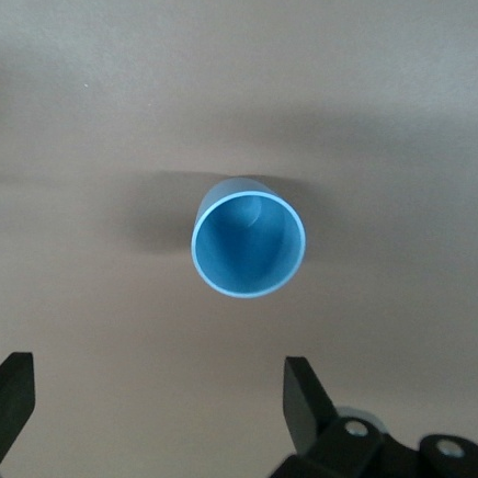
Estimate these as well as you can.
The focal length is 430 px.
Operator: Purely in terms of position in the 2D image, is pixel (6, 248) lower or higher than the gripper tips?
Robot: Higher.
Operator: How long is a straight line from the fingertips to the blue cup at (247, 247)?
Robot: 20.8 cm.
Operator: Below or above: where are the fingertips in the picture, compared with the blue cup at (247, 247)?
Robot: Below.
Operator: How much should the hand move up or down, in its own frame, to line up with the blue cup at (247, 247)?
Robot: Up by 2.2 cm.
